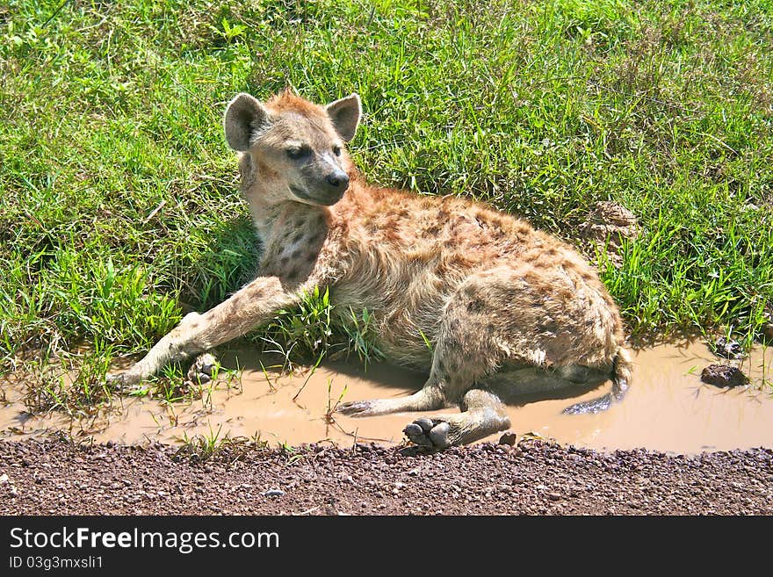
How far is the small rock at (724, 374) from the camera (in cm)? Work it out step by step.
Edge pixels: (700, 377), (749, 379)
True size ≈ 23.4 cm
Size in pixels = sqrt((749 - 700)^2 + (379 - 377)^2) = 49 px
Focal length ≈ 940 px
Distance = focal length * true size / size in pixels = 940 * 23.4 / 49 = 448.9 cm
